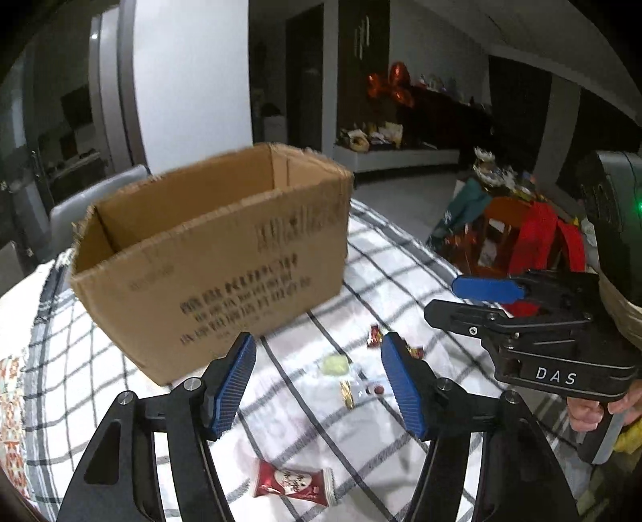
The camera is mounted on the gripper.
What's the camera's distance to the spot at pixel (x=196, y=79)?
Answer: 82.4 centimetres
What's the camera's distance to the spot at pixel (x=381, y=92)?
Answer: 197.9 centimetres
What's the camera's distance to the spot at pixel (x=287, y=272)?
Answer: 21.2 centimetres
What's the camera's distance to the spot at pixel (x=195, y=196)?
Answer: 25.4 centimetres
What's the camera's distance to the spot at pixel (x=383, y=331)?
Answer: 25.8 centimetres
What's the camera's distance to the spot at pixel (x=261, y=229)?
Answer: 16.8 centimetres
